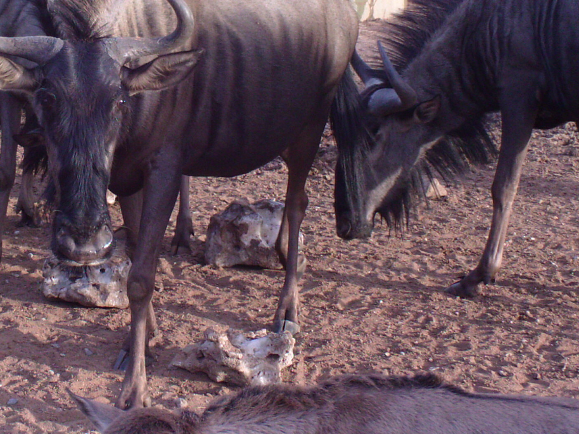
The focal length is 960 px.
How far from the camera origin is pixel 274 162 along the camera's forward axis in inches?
326

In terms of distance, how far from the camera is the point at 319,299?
5673 mm

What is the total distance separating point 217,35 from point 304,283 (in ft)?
5.65

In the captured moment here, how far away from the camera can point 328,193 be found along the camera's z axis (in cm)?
757

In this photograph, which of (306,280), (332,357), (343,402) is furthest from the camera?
(306,280)

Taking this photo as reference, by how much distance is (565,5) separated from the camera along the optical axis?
18.2 feet

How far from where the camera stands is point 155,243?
4.49 meters

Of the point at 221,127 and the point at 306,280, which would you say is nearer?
the point at 221,127

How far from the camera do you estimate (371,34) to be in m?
11.0

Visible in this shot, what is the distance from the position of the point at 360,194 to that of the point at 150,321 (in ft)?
5.62

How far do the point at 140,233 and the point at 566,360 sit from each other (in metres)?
2.20

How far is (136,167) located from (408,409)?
2.31 m

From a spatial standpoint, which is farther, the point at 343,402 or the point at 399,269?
the point at 399,269

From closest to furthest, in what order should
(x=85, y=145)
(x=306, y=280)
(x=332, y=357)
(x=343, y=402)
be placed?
(x=343, y=402), (x=85, y=145), (x=332, y=357), (x=306, y=280)

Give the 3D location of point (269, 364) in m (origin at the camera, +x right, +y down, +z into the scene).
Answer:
(-0.10, 0.67, 4.51)

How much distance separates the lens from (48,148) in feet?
12.9

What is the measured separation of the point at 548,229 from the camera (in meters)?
6.83

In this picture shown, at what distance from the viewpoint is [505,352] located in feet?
16.5

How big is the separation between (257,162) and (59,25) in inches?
65.6

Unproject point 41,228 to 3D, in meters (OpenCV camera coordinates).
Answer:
(-1.75, 0.08, 6.70)

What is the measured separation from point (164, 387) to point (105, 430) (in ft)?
7.68

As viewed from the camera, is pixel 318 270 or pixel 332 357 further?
pixel 318 270

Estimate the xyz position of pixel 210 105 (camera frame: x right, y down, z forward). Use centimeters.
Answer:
(-41, -57, 489)
